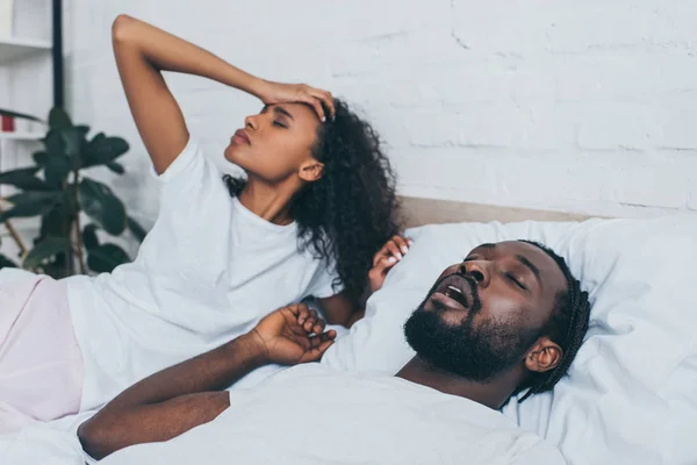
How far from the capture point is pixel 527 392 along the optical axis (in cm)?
110

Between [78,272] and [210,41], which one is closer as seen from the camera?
[210,41]

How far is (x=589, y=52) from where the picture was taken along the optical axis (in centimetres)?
126

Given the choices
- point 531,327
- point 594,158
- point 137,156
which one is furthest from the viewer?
point 137,156

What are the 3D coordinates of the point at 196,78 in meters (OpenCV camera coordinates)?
(-0.48, -0.49, 2.14)

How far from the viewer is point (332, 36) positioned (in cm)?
174

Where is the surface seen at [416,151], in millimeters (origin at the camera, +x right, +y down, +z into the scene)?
(161, -191, 1589)

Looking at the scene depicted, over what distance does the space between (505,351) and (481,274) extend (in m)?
0.13

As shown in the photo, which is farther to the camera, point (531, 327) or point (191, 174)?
point (191, 174)

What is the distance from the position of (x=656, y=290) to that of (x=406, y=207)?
0.72m

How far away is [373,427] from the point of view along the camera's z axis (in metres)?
0.89

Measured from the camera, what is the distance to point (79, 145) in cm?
215

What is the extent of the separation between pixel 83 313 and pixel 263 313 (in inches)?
14.8

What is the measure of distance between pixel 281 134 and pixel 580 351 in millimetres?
776

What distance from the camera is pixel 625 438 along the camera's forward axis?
885mm

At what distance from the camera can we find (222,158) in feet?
6.81

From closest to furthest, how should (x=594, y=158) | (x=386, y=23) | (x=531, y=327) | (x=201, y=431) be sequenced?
(x=201, y=431) → (x=531, y=327) → (x=594, y=158) → (x=386, y=23)

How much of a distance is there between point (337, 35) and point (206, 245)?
0.67 meters

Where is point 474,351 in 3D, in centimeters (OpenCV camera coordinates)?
(19, 18, 103)

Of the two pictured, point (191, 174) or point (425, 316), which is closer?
point (425, 316)

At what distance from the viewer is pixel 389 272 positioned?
140 cm

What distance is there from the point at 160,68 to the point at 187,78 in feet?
2.39

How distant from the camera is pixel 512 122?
4.56 feet
